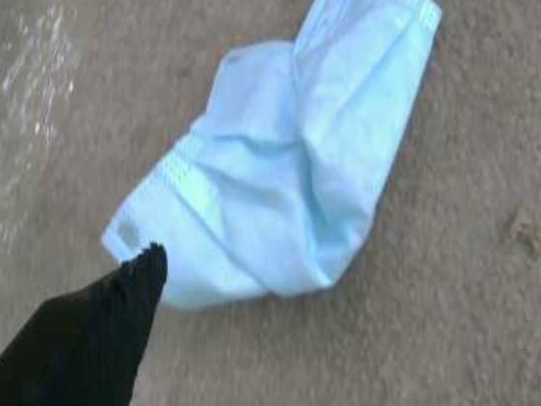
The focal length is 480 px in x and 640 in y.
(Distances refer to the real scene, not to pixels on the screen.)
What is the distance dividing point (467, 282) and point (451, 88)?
5.9 centimetres

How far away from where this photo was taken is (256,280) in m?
0.17

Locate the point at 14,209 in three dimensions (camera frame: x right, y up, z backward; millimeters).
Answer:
(-112, -3, -225)

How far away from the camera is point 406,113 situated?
17.3 cm

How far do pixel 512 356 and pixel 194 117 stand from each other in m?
0.15

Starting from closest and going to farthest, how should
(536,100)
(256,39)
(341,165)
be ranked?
1. (341,165)
2. (536,100)
3. (256,39)

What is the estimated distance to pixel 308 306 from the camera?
186 mm

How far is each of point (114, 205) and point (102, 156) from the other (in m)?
0.02

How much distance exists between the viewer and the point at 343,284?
0.18 m

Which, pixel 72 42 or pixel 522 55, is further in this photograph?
pixel 72 42

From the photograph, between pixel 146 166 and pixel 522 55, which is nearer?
pixel 522 55

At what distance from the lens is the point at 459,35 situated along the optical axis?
193 millimetres

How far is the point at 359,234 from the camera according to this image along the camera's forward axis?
162 millimetres

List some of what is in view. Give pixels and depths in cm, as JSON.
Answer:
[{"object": "mask", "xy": [284, 194], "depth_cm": 16.9}]

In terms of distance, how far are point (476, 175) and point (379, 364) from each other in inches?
2.63

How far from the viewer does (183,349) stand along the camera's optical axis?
19.5 centimetres

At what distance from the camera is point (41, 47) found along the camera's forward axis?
0.779ft

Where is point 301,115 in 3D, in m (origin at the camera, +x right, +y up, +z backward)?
(0.011, 0.022, -0.167)
